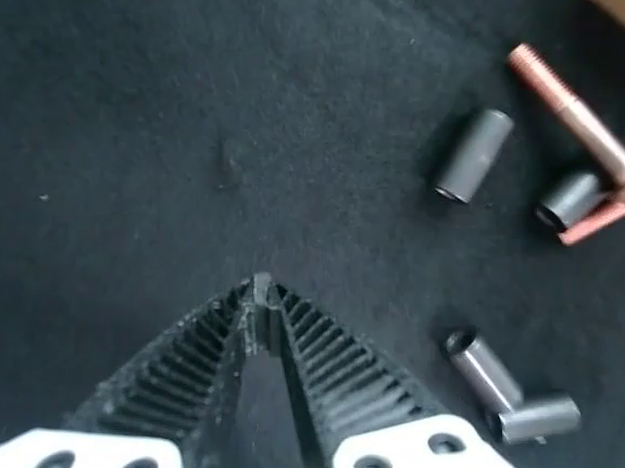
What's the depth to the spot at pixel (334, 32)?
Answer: Approximately 0.18 metres.
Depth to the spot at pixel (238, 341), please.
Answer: Roughly 0.11 metres.
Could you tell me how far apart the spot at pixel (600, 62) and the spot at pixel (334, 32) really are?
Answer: My estimate is 0.11 metres.
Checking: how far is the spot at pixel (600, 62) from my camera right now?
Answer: About 0.19 metres from the camera.
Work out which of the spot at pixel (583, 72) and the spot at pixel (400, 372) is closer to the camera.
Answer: Pretty sure it's the spot at pixel (400, 372).
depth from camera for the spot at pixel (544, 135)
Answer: 0.19 metres, roughly.
